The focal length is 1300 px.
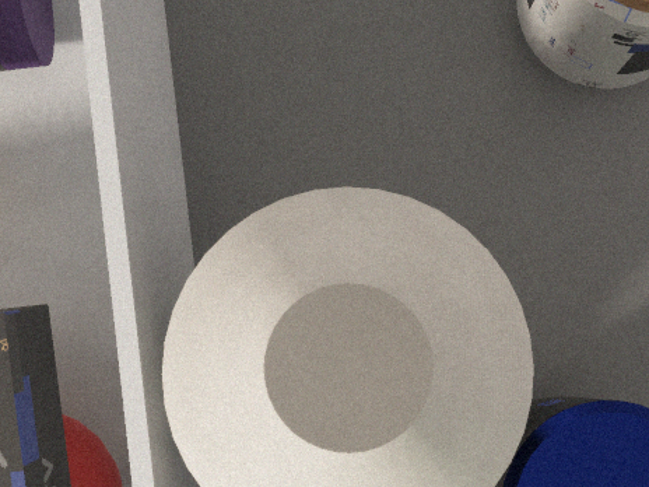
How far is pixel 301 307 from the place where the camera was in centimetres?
23.1

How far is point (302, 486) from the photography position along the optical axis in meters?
0.272

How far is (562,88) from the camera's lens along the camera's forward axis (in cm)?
55.0

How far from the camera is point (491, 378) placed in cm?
28.3

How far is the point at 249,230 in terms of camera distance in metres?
0.304

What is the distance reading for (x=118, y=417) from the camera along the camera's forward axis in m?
0.536

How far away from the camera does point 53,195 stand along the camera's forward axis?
1.791 feet
